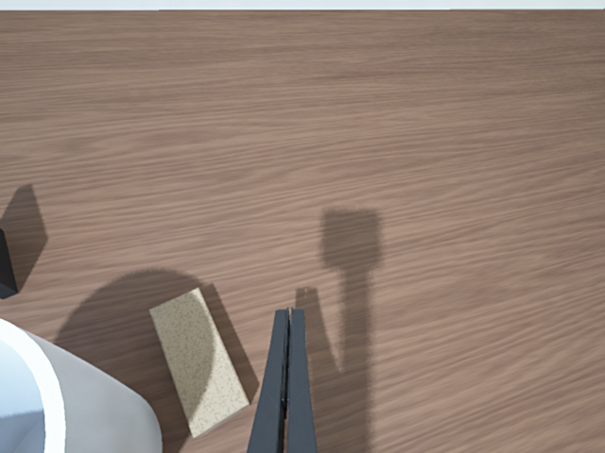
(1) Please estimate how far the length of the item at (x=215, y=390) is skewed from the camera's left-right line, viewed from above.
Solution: 59°
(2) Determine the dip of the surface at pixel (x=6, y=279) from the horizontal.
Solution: 90°
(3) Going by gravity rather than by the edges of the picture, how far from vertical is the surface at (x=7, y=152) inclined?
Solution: 90°
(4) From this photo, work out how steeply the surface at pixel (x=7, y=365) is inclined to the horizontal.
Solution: 87°
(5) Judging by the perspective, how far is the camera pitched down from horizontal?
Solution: 56°
